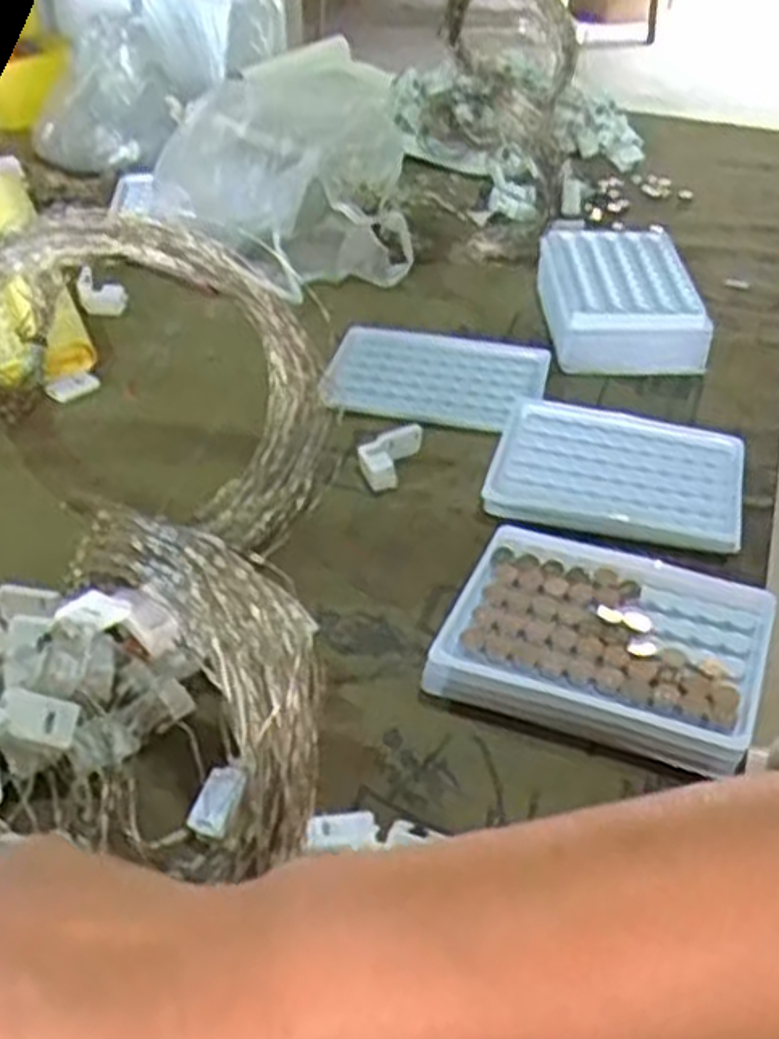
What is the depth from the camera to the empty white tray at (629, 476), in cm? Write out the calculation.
Opposite edges: (494, 454), (742, 497)
Real span parallel to the image plane ≈ 13.3 cm
Apparent span = √((742 - 494)² + (497 - 454)²) = 252 px
Focal length ≈ 1080 px
Distance from the camera = focal length · real span / apparent span = 1080 · 13.3 / 252 = 57.0 cm
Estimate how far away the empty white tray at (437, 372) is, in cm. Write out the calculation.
Opposite edges: (328, 363), (544, 395)
Real span parallel to the image plane ≈ 13.3 cm
Apparent span = √((544 - 328)² + (395 - 363)²) = 218 px
Distance from the camera = focal length · real span / apparent span = 1080 · 13.3 / 218 = 65.9 cm
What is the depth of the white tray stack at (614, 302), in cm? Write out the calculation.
Opposite edges: (539, 305), (705, 306)
Real span parallel to the image plane ≈ 11.3 cm
Apparent span = √((705 - 539)² + (306 - 305)²) = 166 px
Distance from the camera = focal length · real span / apparent span = 1080 · 11.3 / 166 = 73.5 cm
